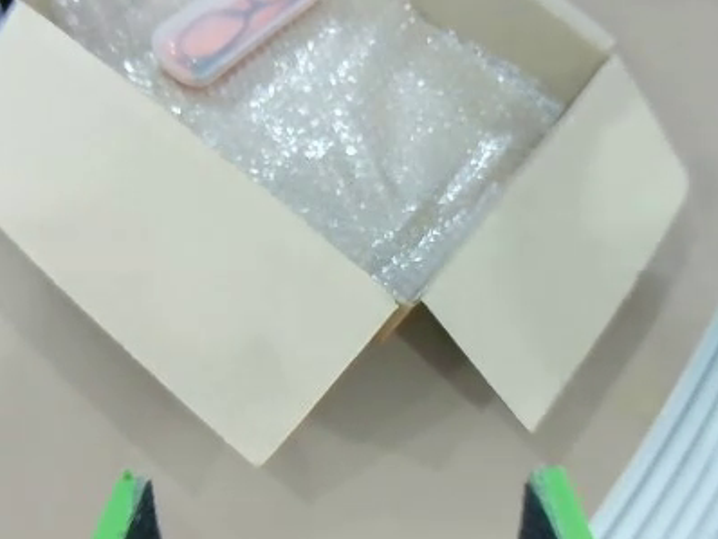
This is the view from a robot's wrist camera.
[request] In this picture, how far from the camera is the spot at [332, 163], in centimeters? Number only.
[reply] 47.9
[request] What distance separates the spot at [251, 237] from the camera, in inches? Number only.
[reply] 14.5
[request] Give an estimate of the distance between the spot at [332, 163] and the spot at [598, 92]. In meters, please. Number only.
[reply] 0.197
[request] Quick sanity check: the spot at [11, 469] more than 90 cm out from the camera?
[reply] nope
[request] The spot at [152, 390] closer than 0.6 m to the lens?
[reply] yep
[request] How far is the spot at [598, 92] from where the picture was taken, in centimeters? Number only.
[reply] 41.8
